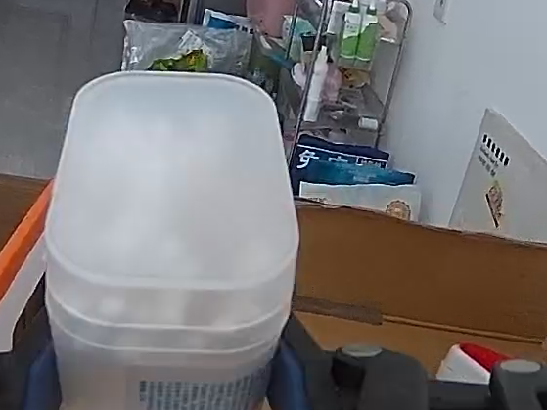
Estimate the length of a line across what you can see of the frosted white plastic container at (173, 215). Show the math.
Actual size ≈ 3.8 cm
Edge pixels: (47, 289), (290, 297)
Size in the image = √((290 − 47)² + (297 − 289)²) = 243 px
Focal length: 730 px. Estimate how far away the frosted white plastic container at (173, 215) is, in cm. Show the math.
Distance = focal length × actual size ÷ size in the image = 730 × 3.8 ÷ 243 = 11.4 cm
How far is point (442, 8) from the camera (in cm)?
171.7
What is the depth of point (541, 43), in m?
1.234
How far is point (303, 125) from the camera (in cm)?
198.3
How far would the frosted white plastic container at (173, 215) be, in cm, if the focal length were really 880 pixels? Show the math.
Distance = focal length × actual size ÷ size in the image = 880 × 3.8 ÷ 243 = 13.8 cm
